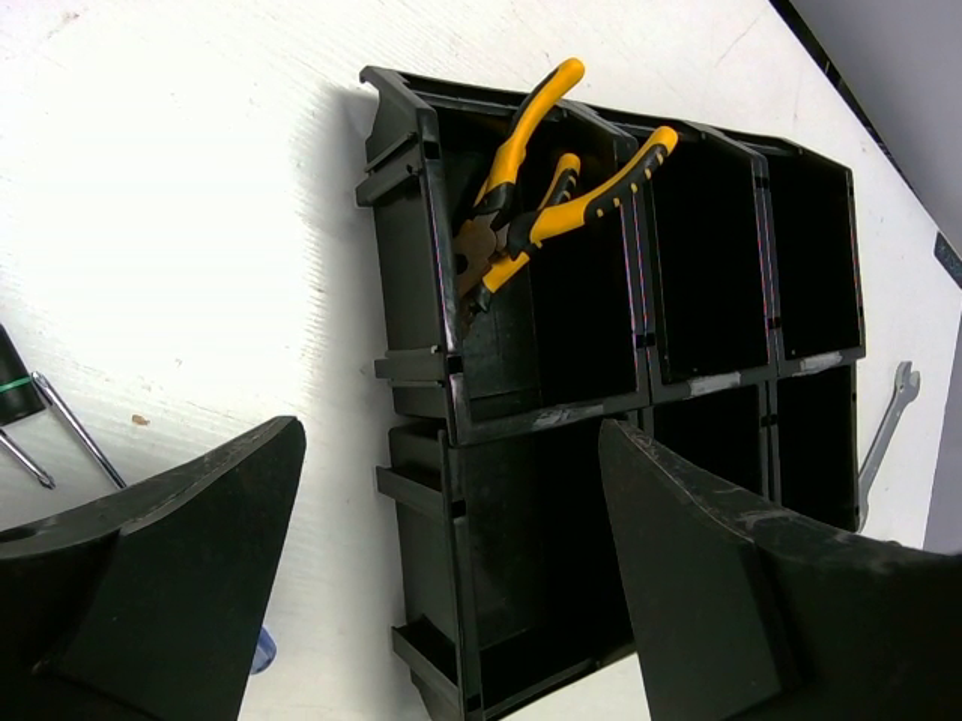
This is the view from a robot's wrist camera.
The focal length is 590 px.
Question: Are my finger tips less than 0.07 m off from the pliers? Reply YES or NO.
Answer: NO

